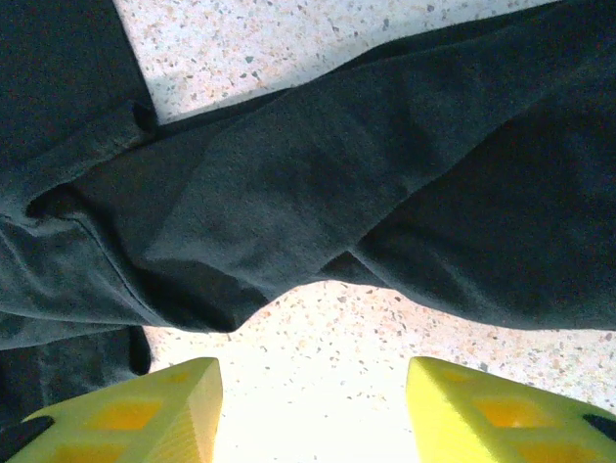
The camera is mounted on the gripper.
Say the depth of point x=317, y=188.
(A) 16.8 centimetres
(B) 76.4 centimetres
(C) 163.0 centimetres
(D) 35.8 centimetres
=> (A)
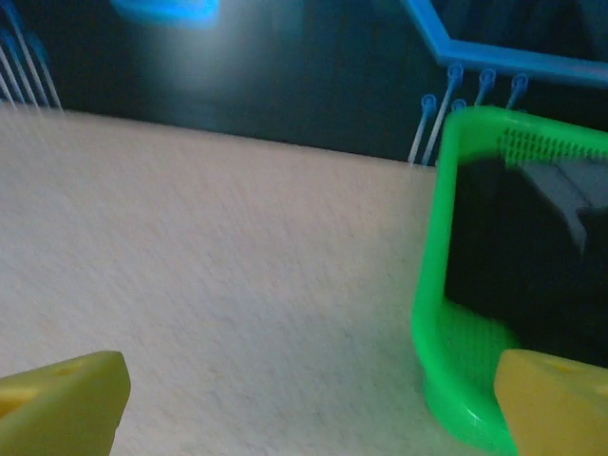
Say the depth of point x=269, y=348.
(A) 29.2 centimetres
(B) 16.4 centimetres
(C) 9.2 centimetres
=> (A)
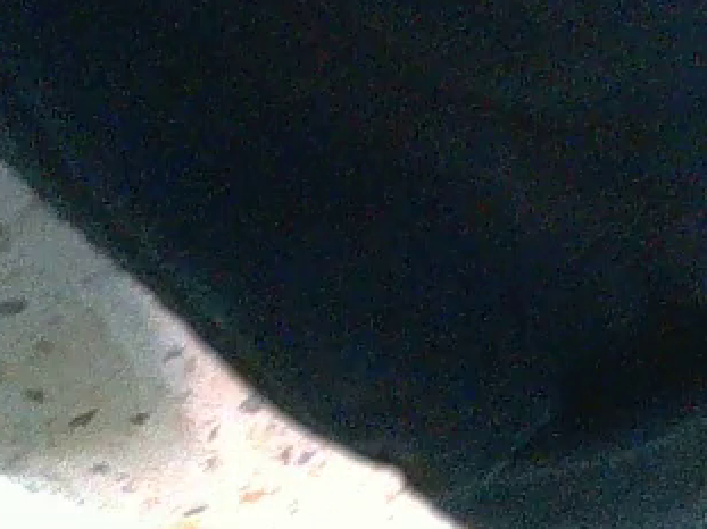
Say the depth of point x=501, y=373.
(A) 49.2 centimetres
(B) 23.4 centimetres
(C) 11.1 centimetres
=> (C)
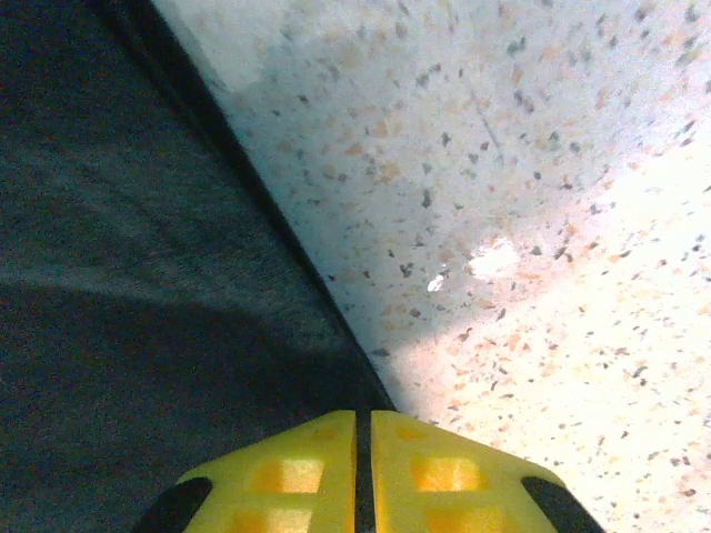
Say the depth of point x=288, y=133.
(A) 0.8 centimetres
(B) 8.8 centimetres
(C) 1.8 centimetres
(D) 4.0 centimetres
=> (B)
